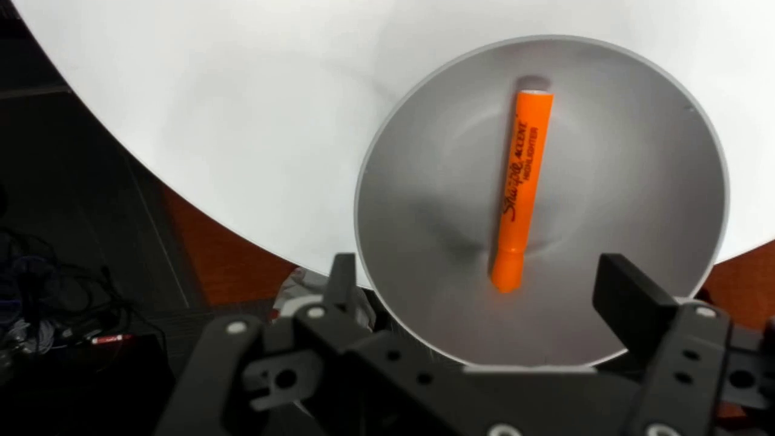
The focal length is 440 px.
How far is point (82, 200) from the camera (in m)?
1.133
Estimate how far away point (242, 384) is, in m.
0.092
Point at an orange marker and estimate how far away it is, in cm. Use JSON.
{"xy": [534, 100], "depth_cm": 22.7}
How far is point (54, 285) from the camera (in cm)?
124.4
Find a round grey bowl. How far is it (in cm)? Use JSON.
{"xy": [631, 200], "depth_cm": 25.2}
